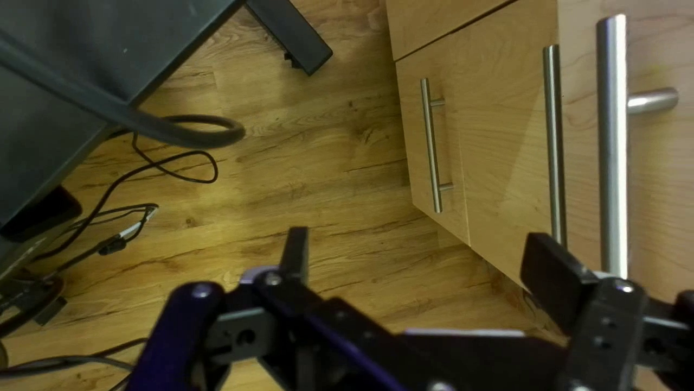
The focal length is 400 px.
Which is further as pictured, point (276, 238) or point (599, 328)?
point (276, 238)

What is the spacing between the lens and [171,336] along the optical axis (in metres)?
0.090

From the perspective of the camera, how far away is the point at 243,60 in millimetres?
925

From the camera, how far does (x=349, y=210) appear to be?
1034 millimetres

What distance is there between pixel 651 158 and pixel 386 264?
0.885 m

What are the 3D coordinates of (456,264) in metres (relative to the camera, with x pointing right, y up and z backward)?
(0.302, -0.185, -1.106)

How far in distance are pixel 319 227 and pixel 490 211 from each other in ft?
1.896

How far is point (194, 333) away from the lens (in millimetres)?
91

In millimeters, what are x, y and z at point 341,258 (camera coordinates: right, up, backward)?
(-18, -160, -1058)

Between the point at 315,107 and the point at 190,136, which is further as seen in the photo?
the point at 315,107

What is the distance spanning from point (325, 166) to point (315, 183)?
0.050m

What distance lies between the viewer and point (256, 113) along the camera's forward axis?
37.50 inches

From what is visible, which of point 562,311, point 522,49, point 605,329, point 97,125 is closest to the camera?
point 605,329

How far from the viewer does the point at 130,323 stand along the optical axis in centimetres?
100.8

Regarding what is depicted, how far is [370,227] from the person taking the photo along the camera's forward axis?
1051mm

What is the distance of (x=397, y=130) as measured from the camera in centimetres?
100.6

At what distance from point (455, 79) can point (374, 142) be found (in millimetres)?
458

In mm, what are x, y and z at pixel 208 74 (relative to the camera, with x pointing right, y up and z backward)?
(-323, 286, -923)

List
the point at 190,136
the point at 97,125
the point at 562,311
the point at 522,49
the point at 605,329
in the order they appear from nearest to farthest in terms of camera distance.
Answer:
the point at 605,329, the point at 562,311, the point at 97,125, the point at 190,136, the point at 522,49

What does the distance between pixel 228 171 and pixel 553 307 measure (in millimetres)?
913

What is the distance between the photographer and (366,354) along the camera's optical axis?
0.264 feet

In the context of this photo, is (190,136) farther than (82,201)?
No
